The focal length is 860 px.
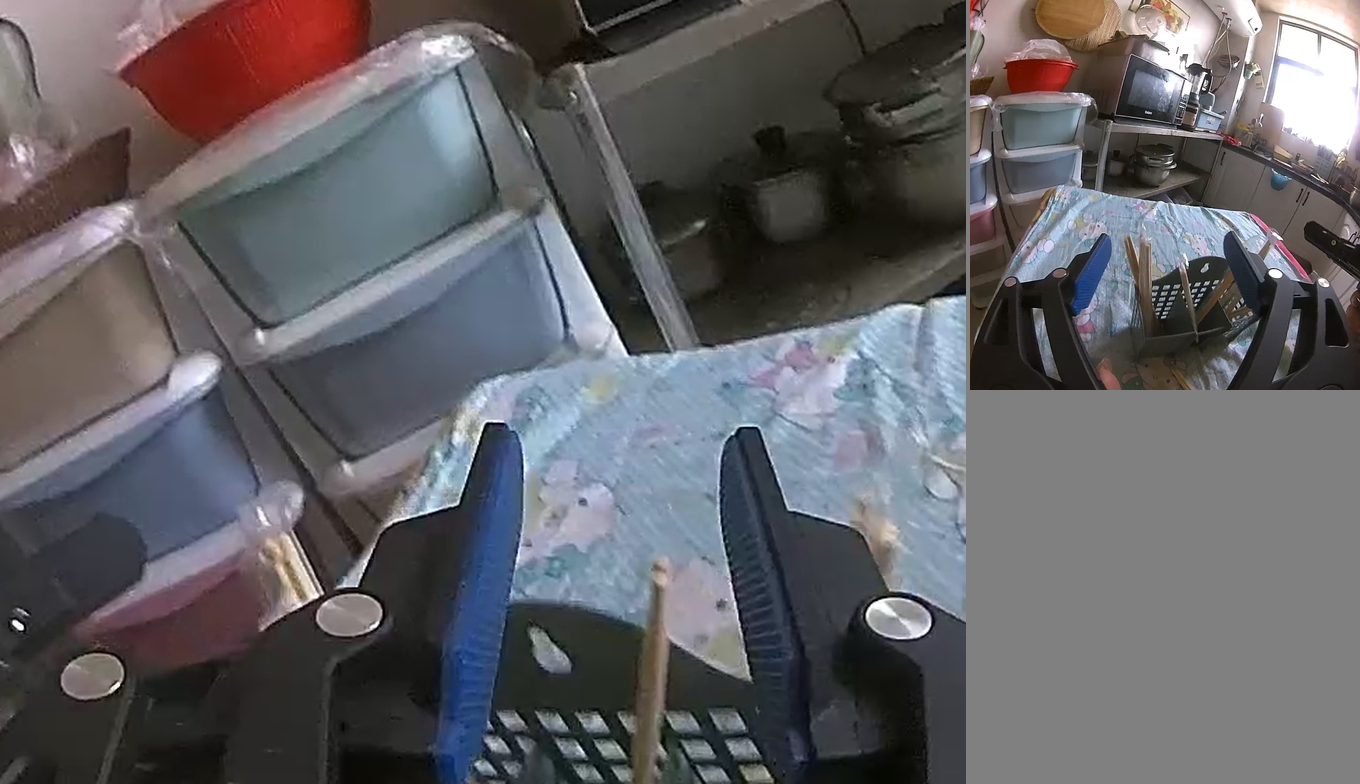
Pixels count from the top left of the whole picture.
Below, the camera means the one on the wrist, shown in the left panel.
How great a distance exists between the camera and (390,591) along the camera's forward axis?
0.09 m

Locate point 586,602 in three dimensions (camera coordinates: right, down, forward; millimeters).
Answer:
(55, 119, 470)

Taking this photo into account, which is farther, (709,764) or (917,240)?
(917,240)

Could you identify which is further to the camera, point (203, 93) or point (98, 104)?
point (98, 104)

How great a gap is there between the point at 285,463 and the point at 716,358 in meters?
0.48

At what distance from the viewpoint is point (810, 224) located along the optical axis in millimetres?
1014

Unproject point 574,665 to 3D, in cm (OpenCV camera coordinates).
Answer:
(2.4, 8.0, 24.0)

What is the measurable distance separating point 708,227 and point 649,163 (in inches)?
5.87

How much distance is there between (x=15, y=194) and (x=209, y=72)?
238mm

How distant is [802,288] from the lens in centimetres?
94.0

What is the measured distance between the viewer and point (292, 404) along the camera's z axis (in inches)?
33.67

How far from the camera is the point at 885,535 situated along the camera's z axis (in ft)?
1.28

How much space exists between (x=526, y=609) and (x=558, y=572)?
275 mm

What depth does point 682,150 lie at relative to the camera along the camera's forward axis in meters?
1.11

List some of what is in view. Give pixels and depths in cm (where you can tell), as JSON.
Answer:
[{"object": "chopstick", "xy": [652, 679], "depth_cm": 20.7}, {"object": "holder", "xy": [615, 780]}]

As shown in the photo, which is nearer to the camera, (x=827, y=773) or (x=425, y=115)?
(x=827, y=773)

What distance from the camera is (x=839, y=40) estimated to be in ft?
3.60

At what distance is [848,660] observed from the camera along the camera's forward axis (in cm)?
7.9
